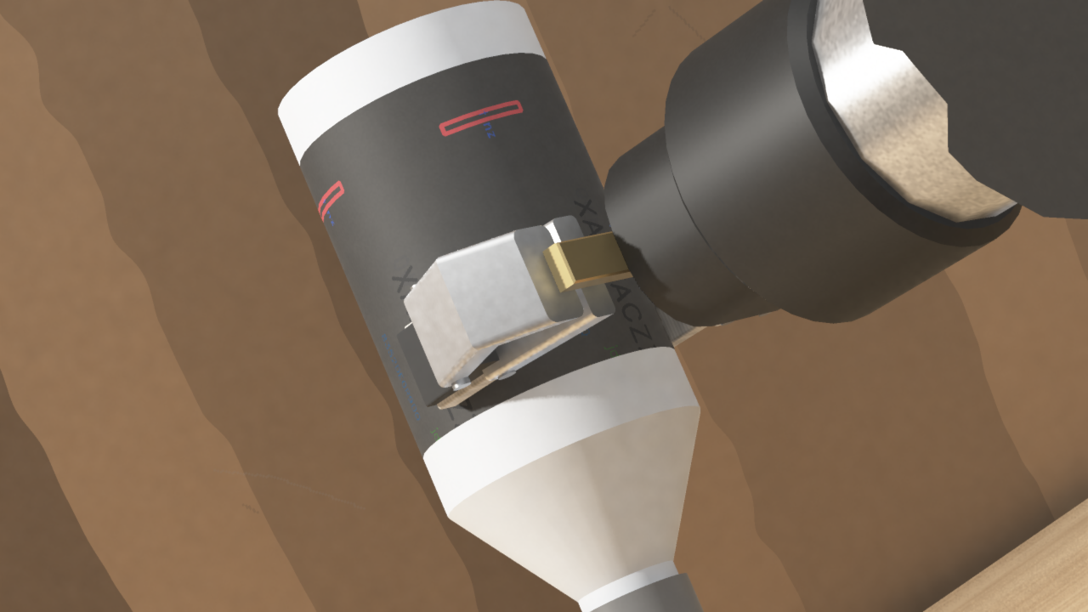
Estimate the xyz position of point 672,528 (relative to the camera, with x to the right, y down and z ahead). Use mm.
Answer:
(32, 55, 774)

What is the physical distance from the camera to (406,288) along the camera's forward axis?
76.8cm

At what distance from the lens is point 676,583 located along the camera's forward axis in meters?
0.77

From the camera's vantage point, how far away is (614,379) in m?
0.76

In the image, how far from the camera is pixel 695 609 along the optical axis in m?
0.77

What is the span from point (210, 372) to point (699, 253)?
9.14 inches

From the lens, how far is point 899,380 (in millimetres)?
1001

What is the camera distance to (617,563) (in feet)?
2.51

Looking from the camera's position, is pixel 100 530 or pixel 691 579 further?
pixel 691 579

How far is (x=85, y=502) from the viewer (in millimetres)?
883

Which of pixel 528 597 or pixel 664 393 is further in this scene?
pixel 528 597

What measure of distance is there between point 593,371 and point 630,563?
0.05 metres

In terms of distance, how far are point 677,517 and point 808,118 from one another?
14.4cm

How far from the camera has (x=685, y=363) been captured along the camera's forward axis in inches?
38.01

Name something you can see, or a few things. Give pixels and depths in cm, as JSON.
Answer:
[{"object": "bottle", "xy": [461, 174], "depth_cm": 76.5}]

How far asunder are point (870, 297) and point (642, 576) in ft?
0.35

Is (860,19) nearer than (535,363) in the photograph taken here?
Yes

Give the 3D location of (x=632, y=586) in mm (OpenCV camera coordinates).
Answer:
(22, 69, 767)
